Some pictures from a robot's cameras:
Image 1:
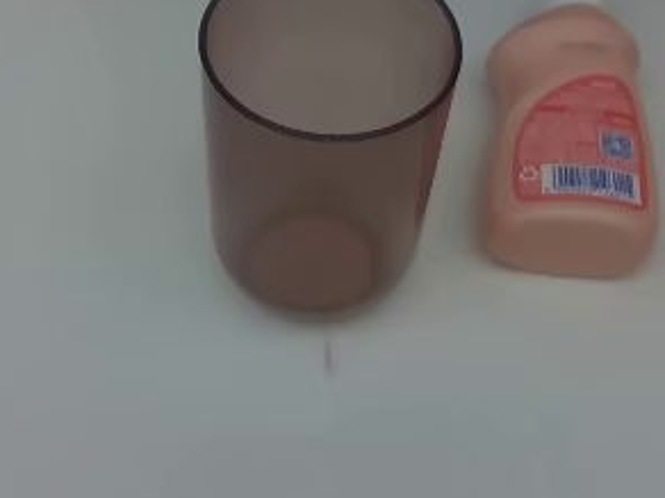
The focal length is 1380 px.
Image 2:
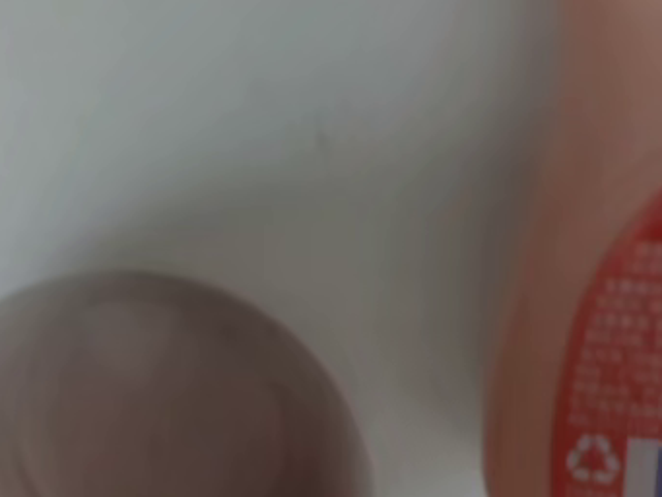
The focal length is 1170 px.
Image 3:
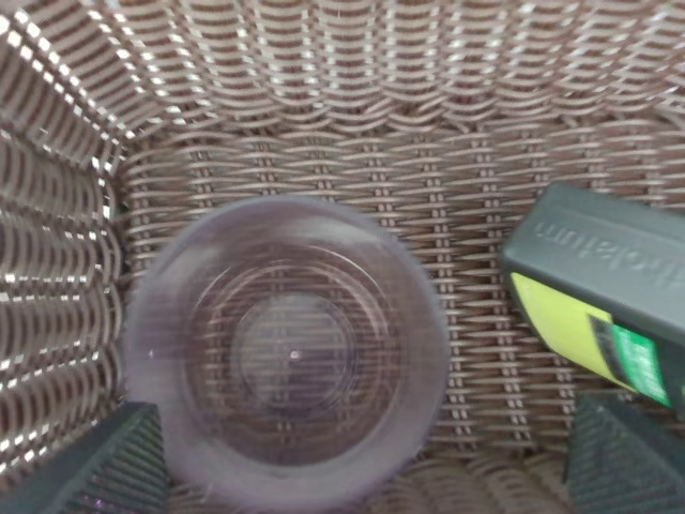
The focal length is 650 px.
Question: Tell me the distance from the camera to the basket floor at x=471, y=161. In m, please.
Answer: Seen from the camera, the basket floor at x=471, y=161 lies at a depth of 0.261 metres.

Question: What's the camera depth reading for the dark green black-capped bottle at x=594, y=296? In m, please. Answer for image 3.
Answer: The picture puts the dark green black-capped bottle at x=594, y=296 at a depth of 0.188 metres.

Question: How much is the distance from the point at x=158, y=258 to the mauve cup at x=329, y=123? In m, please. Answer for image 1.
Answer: Taking depth into account, the point at x=158, y=258 and the mauve cup at x=329, y=123 are 0.091 metres apart.

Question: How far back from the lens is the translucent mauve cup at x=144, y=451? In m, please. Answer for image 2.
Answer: The translucent mauve cup at x=144, y=451 is at a depth of 0.178 metres.

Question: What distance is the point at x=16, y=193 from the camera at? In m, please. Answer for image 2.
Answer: The distance between the lens and the point at x=16, y=193 is 0.169 metres.

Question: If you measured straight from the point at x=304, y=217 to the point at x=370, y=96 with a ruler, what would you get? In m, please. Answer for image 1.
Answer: The point at x=370, y=96 lies at a distance from the point at x=304, y=217 of about 0.037 metres.

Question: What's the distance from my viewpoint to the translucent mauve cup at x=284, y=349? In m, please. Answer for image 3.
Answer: In camera coordinates, the translucent mauve cup at x=284, y=349 has a depth of 0.238 metres.

